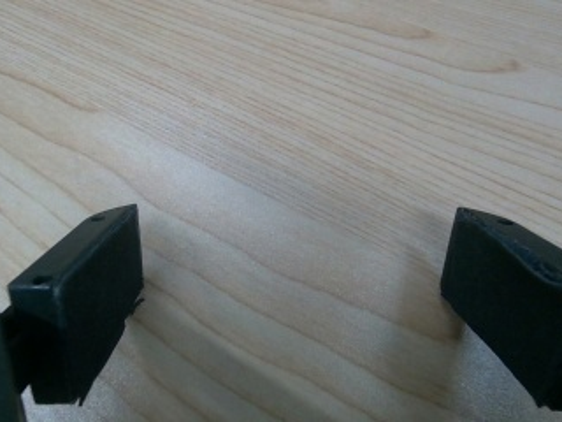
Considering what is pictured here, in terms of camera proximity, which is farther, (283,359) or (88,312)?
(283,359)

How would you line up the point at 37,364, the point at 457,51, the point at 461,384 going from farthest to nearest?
the point at 457,51 → the point at 461,384 → the point at 37,364

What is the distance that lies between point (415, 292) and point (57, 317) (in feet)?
0.277

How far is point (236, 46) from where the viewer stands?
0.469 ft

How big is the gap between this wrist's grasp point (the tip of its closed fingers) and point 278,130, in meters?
0.035

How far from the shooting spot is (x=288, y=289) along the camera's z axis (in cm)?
10.2

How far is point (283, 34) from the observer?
14.7 cm

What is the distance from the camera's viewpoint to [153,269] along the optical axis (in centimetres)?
10.3

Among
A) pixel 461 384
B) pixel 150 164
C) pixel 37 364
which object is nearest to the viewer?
pixel 37 364

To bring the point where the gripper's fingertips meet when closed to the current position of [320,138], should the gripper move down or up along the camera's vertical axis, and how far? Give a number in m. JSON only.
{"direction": "up", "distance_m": 0.030}

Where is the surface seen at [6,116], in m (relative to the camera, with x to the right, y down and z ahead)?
(-0.094, -0.032, 0.123)

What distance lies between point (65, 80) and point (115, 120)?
0.029 m

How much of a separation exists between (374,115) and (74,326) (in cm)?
10.9

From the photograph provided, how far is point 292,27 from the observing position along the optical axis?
14.9 cm

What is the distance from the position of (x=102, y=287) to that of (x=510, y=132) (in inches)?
5.13

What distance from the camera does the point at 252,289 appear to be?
10.2 cm

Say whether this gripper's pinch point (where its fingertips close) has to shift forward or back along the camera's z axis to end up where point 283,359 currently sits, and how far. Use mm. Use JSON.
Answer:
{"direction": "back", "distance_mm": 19}

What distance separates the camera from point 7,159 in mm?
116

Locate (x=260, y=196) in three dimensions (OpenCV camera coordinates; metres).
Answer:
(-0.006, -0.004, 0.114)

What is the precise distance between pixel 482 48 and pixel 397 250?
0.093 m

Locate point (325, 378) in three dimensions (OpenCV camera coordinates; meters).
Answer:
(0.011, 0.040, 0.093)

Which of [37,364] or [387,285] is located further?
[387,285]

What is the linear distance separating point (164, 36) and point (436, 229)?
12.0cm

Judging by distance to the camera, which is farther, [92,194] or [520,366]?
[92,194]

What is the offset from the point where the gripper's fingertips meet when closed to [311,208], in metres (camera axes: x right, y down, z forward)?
(0.008, -0.007, 0.001)

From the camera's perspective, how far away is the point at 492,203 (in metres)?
0.117

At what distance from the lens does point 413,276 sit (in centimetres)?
10.6
